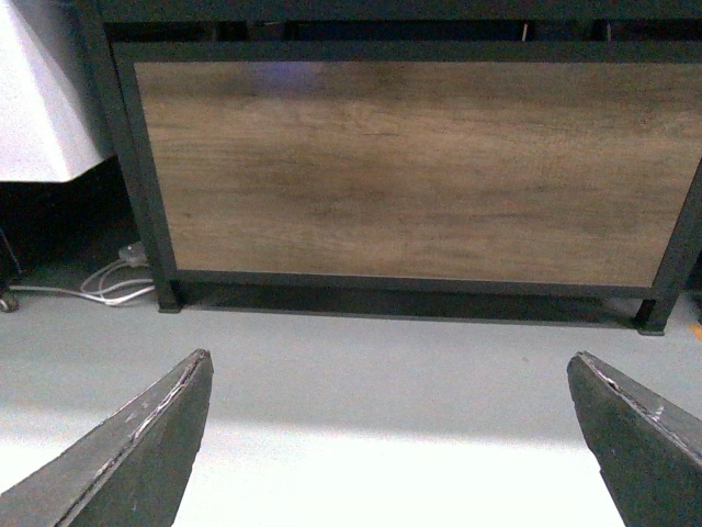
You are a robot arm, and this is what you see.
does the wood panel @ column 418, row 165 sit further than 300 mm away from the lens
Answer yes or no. yes
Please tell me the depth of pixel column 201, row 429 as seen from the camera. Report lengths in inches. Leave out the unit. 3.7
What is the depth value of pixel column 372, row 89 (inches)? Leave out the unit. 26.9
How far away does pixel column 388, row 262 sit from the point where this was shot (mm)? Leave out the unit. 855
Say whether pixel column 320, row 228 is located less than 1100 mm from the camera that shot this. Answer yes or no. yes
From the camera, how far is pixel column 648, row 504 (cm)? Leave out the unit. 7.7
